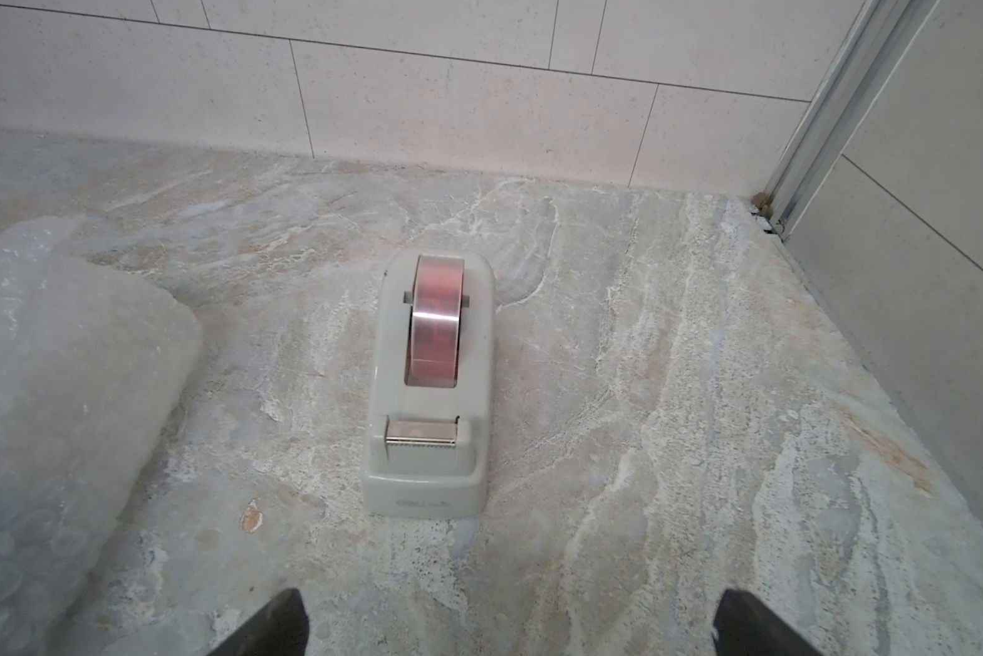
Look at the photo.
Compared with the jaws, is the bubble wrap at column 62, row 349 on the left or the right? Left
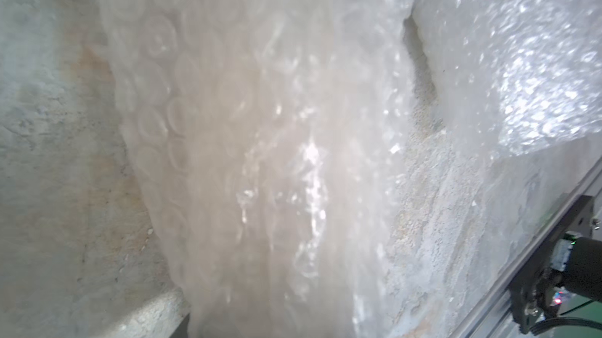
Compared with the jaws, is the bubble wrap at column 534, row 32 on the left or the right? Right
